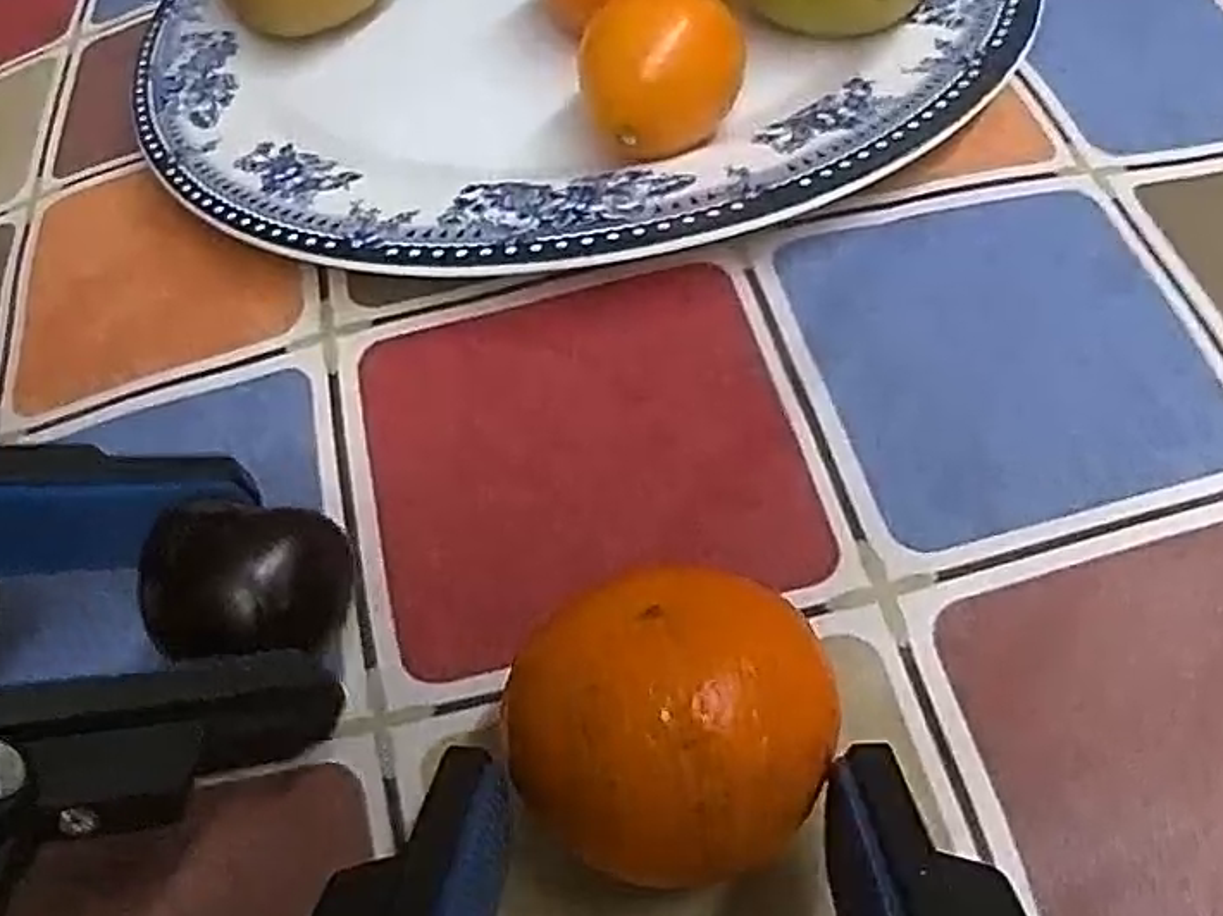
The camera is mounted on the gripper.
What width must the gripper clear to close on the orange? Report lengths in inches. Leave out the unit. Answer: 1.5
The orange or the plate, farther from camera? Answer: plate
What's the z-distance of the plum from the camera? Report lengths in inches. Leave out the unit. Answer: 5.1
